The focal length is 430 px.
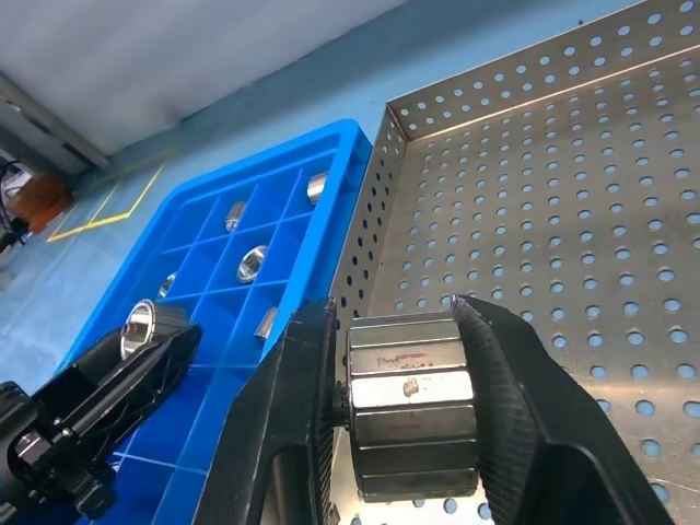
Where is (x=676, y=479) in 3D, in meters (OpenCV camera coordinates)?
(0.124, 0.082, 0.161)

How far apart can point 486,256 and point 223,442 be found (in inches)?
9.34

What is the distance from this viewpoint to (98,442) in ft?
0.638

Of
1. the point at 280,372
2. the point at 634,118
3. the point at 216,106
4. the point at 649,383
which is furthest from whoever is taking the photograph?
the point at 216,106

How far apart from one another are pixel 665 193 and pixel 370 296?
17.8 centimetres

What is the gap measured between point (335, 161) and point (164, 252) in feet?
0.725

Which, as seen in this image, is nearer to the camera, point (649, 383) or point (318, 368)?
point (318, 368)

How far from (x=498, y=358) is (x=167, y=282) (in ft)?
1.300

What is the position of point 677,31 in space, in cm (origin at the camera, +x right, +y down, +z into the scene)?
(21.4, -14.8, 27.6)

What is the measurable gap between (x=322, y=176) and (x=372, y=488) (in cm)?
29.6

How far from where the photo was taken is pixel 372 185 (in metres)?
0.315

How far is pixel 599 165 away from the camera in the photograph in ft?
0.867

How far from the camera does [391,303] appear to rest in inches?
11.27

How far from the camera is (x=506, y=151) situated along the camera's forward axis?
316 millimetres

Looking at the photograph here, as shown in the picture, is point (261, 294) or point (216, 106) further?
point (216, 106)

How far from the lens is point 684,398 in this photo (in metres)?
0.174

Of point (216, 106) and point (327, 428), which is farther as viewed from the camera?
point (216, 106)

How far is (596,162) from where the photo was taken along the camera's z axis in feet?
0.874

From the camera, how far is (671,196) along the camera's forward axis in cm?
22.8

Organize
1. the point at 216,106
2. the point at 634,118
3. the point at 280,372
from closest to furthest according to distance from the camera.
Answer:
the point at 280,372 → the point at 634,118 → the point at 216,106

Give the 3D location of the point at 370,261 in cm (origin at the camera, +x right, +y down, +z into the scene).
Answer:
(1.8, 0.0, 29.8)

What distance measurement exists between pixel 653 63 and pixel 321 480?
1.154 feet

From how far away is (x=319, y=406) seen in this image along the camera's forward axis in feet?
0.207
